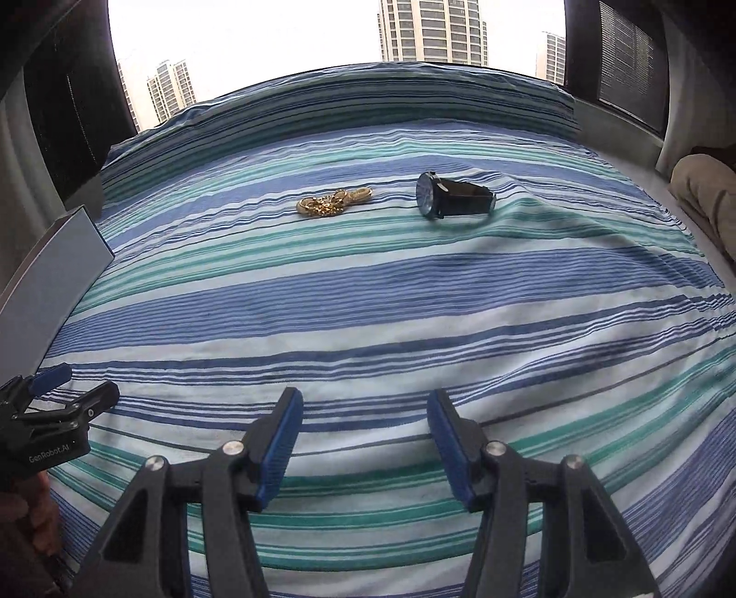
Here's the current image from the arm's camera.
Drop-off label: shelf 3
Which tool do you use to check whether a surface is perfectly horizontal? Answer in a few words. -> A spirit level
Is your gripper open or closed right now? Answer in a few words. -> It is open.
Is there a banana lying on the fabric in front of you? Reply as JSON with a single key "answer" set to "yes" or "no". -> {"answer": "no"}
Range to the watch near column 453, row 199? Measure in cm. A rough figure will do. Use a full sentence. -> From where the picture was taken, the watch near column 453, row 199 is about 21cm away.
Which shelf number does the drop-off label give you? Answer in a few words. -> Shelf 3
What distance is the point at column 578, row 331 from the camera at? Measure in cm. A rough figure will do. Use a full sentence. -> From where the picture was taken, the point at column 578, row 331 is about 15cm away.
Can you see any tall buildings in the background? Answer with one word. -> Yes
Okay, how far behind the striped bedspread near column 368, row 299 does the point at column 226, row 278 sit? Measure in cm. A rough figure will do. Use a full sentence. -> Seen from the camera, the point at column 226, row 278 lies further off than the striped bedspread near column 368, row 299 by about 3cm.
